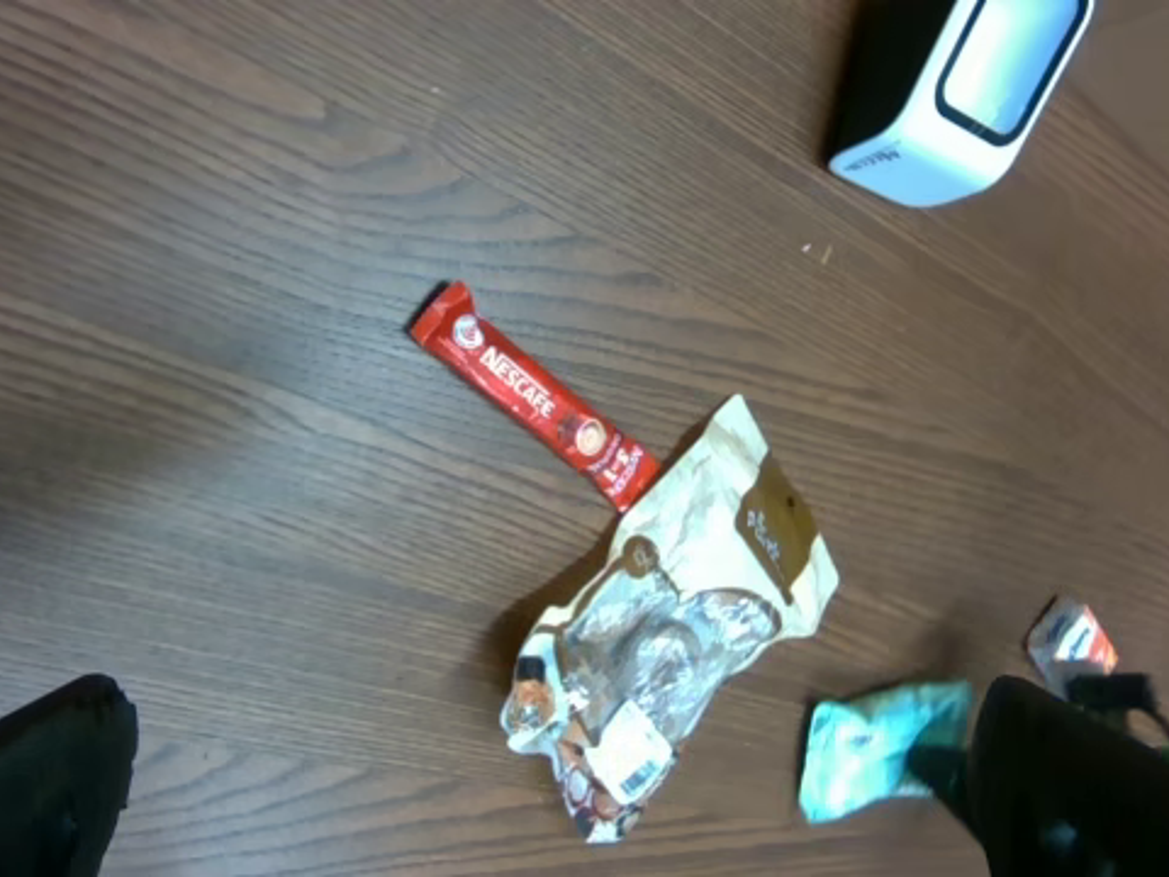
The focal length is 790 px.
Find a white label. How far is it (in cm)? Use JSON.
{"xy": [631, 753], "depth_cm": 41.7}
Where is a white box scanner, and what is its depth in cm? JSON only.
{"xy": [958, 59], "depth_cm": 39.6}
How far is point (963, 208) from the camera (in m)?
0.52
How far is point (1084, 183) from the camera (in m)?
0.57
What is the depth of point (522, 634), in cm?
41.3
